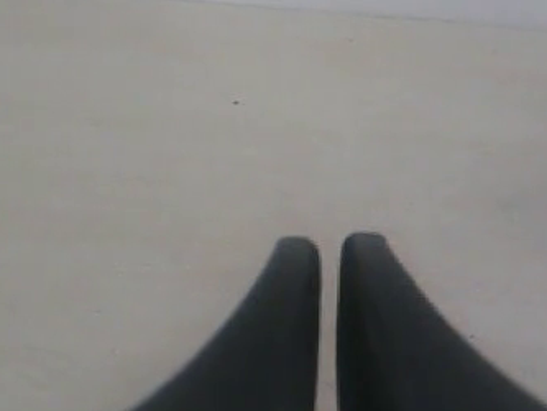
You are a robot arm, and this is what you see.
[request] How far back from the lens is point (104, 249) (inches)?
[reply] 15.8 inches
[request] How far back from the lens is point (140, 140) (inches)?
[reply] 18.9 inches
[request] How far back from the lens is point (174, 58) (inches)?
[reply] 22.3 inches
[request] How far back from the lens is point (319, 124) (inches)?
[reply] 20.2 inches
[request] How far back from the lens is point (51, 161) (inches)?
[reply] 18.0 inches
